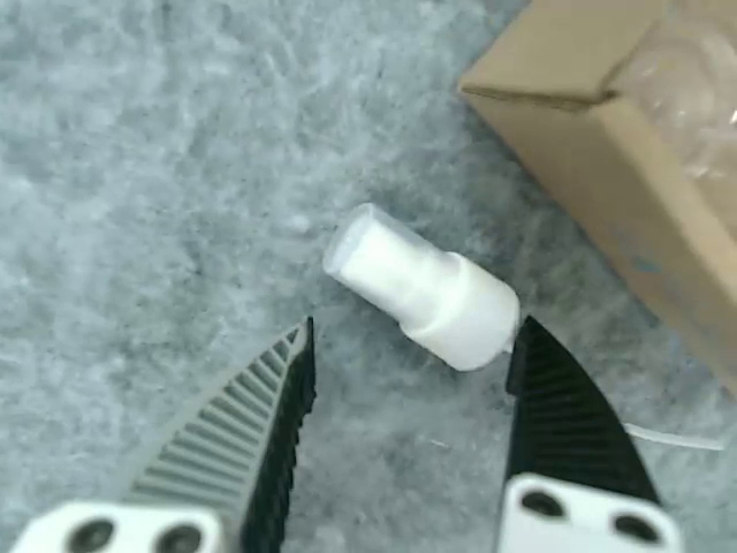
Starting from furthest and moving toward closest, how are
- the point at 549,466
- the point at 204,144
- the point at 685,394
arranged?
the point at 685,394, the point at 204,144, the point at 549,466

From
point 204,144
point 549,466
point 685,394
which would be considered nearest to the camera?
point 549,466

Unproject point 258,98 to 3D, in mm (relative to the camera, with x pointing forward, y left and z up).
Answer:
(111, 23, 39)

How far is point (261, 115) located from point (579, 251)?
0.082m

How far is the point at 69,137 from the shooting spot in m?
0.111

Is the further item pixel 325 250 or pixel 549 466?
pixel 325 250

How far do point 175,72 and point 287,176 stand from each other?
31 millimetres

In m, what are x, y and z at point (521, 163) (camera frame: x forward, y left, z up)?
(0.119, -0.035, 0.027)

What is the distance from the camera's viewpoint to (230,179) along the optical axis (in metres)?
0.116

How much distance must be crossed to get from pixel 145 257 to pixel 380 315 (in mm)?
58

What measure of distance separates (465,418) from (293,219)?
73 millimetres

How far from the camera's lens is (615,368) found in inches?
5.58

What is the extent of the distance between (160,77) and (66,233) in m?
0.041

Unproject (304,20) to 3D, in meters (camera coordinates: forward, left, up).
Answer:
(0.106, 0.013, 0.053)

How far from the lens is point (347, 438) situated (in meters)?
0.144

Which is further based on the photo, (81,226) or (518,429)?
(81,226)

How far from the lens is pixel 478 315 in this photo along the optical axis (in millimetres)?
110

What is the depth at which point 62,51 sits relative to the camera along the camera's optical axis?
10.5cm

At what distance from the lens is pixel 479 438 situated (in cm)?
14.7

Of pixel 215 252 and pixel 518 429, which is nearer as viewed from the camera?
pixel 518 429

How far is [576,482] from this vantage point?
80mm

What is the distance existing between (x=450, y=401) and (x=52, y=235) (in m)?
0.106

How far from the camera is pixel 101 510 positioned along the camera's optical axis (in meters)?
0.074
